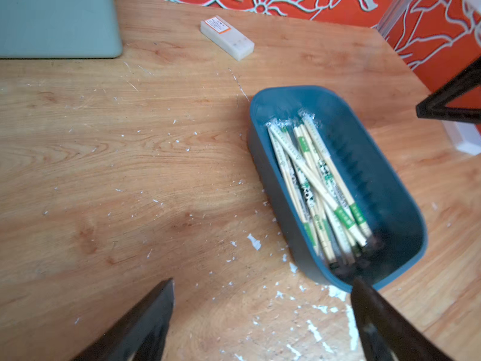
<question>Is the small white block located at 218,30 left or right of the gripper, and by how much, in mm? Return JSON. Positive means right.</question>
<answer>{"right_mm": -79}</answer>
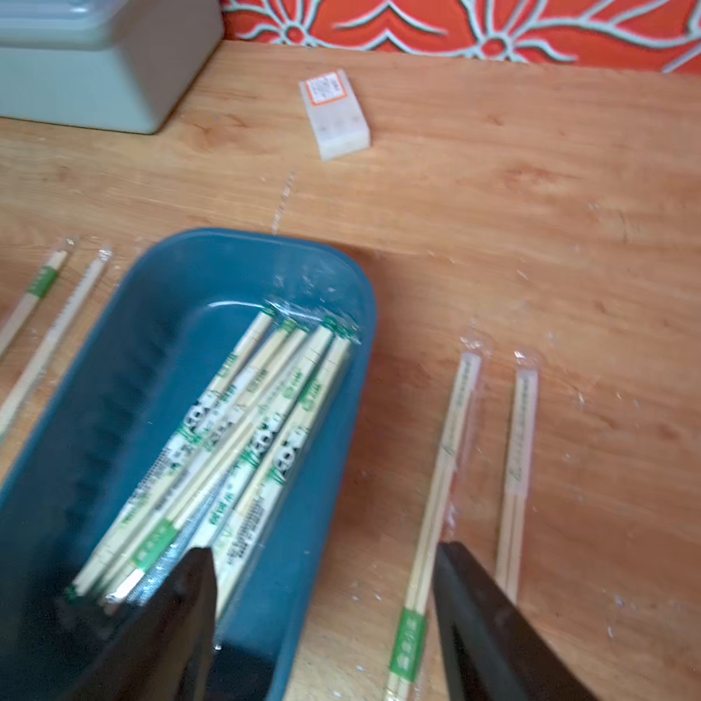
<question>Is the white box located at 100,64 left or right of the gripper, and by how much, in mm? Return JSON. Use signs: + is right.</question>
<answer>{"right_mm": -207}</answer>
